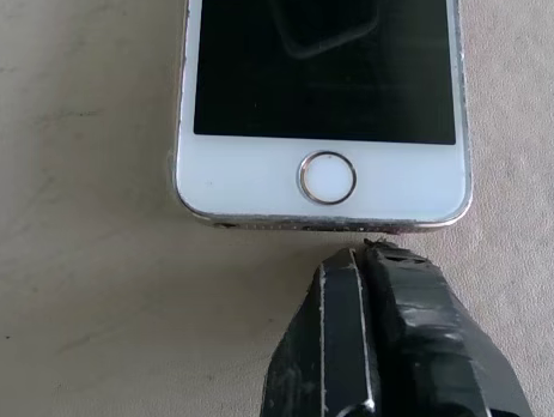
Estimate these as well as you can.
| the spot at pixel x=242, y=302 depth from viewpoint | 10 cm |
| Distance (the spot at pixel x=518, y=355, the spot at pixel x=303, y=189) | 6 cm |
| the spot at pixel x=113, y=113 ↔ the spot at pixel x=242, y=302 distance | 5 cm |
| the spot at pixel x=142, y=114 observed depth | 10 cm |
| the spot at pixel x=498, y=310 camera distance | 10 cm |
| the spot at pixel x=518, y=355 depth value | 10 cm |
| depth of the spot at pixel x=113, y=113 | 10 cm |
